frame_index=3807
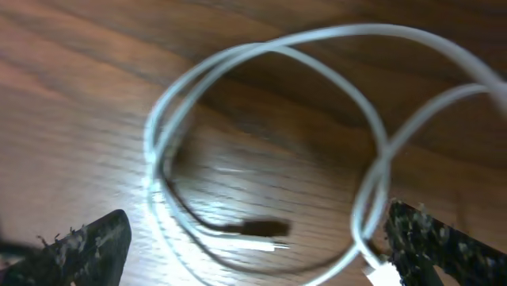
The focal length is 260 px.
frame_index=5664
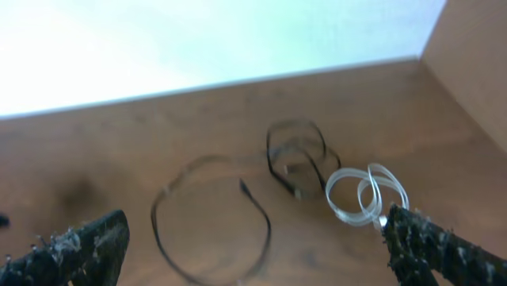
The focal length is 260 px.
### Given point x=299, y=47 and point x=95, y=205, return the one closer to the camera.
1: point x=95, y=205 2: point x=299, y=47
1: point x=95, y=205

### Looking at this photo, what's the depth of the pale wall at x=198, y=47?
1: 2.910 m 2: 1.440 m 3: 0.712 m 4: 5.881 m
3: 0.712 m

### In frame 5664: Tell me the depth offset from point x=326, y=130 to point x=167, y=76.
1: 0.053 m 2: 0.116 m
2: 0.116 m

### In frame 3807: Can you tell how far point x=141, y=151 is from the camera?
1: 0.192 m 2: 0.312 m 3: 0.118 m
3: 0.118 m

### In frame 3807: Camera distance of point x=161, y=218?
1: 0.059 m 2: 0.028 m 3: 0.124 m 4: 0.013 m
3: 0.124 m

